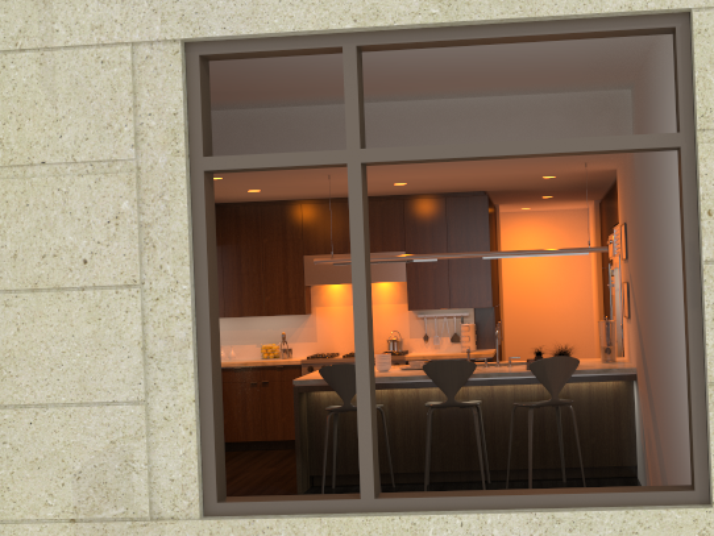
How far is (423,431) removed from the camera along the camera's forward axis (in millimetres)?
9494

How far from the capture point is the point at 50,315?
18.2ft

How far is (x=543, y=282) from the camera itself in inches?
622

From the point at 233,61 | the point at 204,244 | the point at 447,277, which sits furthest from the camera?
the point at 447,277

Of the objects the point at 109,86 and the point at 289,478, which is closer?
the point at 109,86

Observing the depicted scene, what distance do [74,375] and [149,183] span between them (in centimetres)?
95

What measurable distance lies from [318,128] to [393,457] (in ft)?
9.03

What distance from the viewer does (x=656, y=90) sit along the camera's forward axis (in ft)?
21.9

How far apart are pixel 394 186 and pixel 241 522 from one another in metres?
6.25

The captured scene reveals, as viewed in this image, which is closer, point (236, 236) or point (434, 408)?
point (434, 408)

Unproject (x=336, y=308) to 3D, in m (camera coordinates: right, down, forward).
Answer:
(-0.22, 0.44, 12.65)

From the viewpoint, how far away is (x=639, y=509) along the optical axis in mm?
5069

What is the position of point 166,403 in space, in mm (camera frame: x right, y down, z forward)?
(-870, 624, 5470)

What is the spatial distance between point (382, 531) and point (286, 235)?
24.3 feet

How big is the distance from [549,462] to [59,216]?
511cm

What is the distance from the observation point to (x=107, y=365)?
5502 millimetres

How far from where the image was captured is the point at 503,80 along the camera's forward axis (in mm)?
7952

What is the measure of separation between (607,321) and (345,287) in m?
3.75

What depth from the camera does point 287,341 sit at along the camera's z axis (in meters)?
12.7

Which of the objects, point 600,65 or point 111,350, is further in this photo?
point 600,65

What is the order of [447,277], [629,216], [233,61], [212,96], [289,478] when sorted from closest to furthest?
[233,61] < [212,96] < [629,216] < [289,478] < [447,277]

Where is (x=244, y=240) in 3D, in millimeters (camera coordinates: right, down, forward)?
(-1180, -291, 12503)

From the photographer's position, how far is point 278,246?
12440 millimetres
